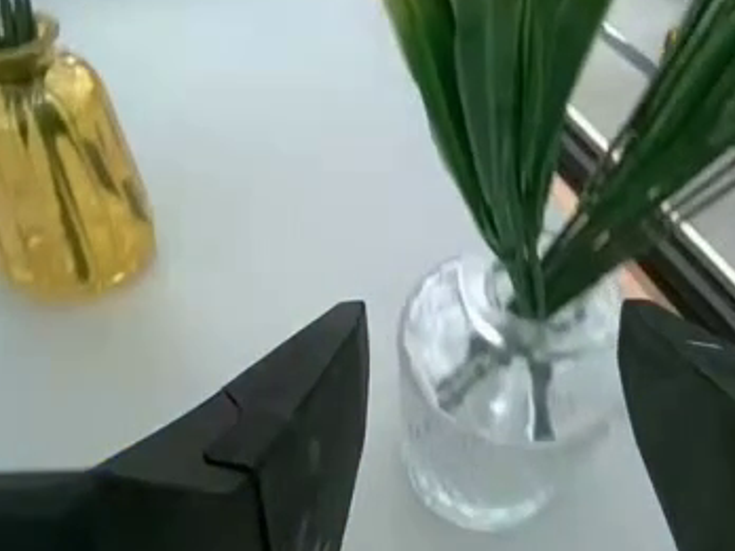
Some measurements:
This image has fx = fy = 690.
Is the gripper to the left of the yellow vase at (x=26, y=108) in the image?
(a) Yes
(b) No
(b) No
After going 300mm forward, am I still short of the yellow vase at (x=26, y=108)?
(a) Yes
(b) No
(b) No
